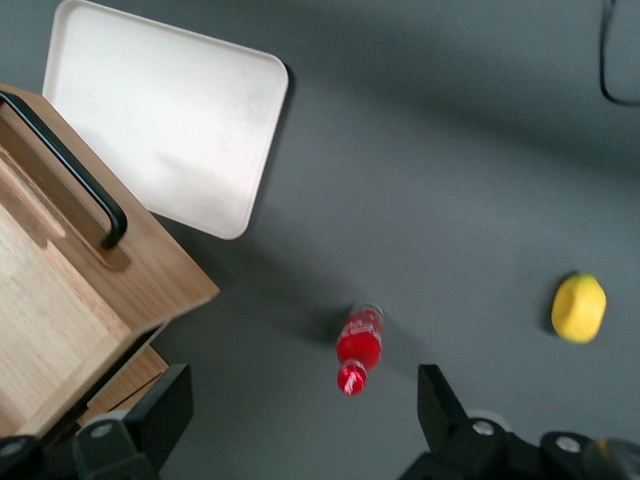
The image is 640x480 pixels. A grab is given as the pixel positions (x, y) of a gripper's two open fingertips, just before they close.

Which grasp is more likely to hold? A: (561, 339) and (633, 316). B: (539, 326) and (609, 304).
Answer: B

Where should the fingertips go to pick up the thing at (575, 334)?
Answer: [[548, 297], [606, 308]]

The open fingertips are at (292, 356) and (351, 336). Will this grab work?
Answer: No

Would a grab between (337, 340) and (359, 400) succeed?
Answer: Yes

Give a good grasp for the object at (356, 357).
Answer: [[332, 357], [378, 370]]

